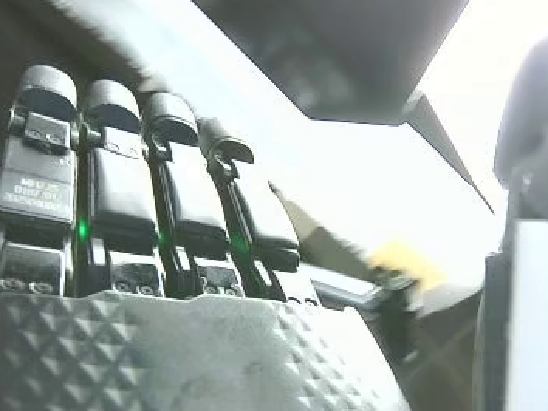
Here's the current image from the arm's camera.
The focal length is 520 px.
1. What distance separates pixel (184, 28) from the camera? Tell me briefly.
That's 50.7 cm.
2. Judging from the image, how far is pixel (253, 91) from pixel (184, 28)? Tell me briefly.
8.3 cm or so.
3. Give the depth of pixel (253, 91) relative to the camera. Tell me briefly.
53.2 cm or so.
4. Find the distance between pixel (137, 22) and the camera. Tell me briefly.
Around 49.7 cm.
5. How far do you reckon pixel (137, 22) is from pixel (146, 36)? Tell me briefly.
It comes to 1.3 cm.
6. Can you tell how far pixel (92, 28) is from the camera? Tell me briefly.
That's 49.0 cm.
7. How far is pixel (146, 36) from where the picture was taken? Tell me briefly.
Roughly 50.3 cm.
